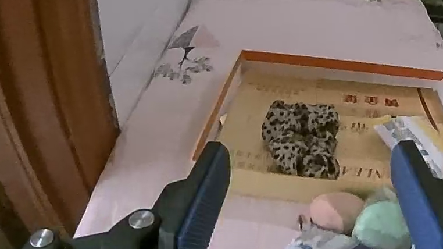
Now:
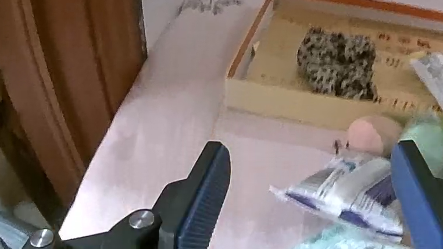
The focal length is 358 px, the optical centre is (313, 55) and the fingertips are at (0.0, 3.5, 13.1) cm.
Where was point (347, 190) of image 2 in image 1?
out of view
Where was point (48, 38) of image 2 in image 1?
[24, 125]
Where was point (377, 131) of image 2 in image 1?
[336, 211]
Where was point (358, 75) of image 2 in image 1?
[320, 150]
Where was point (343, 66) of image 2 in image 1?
[306, 141]
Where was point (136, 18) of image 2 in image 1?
[106, 95]
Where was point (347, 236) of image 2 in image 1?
out of view
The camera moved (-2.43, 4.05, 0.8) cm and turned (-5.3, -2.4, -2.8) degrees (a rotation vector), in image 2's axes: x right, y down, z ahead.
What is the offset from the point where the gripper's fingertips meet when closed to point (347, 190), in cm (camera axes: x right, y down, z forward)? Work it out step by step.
In image 1: out of view, so can't triangulate
Depth by eye ≈ 19.4 cm
Right of the camera ≈ 2.0 cm
Down from the camera ≈ 7.7 cm
Offset = (right, down, depth) - fingertips = (2.0, 7.7, 19.4) - (0.0, 3.5, 13.1) = (2.0, 4.2, 6.3) cm
Would the fingertips close on that exact spot? no
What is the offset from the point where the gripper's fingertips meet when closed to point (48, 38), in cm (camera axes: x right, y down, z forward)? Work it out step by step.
In image 1: (24, 125)
Lens distortion: too large to triangulate
Depth by eye ≈ 23.8 cm
Right of the camera ≈ -22.1 cm
Down from the camera ≈ -1.4 cm
Offset = (right, down, depth) - fingertips = (-22.1, -1.4, 23.8) - (0.0, 3.5, 13.1) = (-22.1, -4.9, 10.7) cm
Would the fingertips close on that exact spot? no
